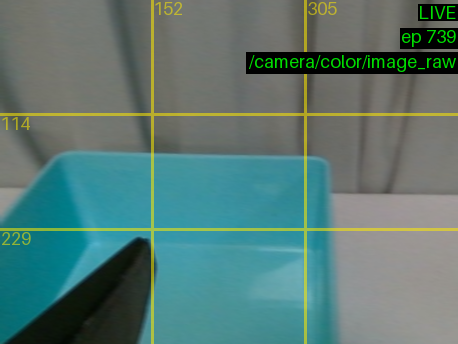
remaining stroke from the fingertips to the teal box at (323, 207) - 9 in
